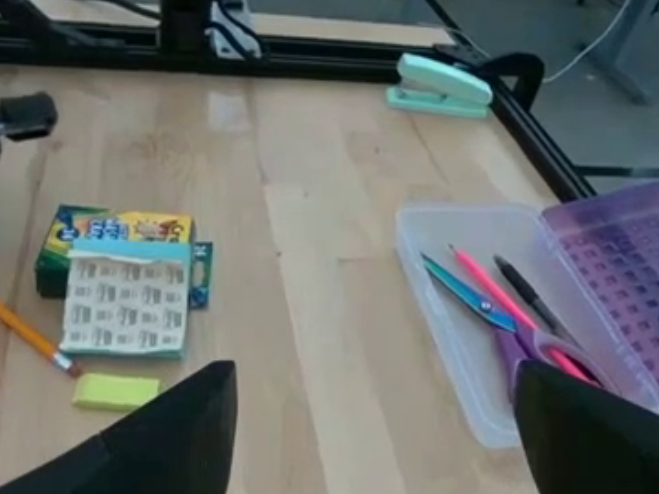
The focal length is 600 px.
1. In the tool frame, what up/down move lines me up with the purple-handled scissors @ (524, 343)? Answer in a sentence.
The up/down move of the end effector in its own frame that lines it up with the purple-handled scissors @ (524, 343) is 138 millimeters down.
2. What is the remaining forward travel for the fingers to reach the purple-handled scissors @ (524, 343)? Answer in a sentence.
The purple-handled scissors @ (524, 343) lies ahead of the gripper tips, along the gripper axis, by 292 millimeters.
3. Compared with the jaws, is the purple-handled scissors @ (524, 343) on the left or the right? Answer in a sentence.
To bring the tool in line with the purple-handled scissors @ (524, 343), nudge it right.
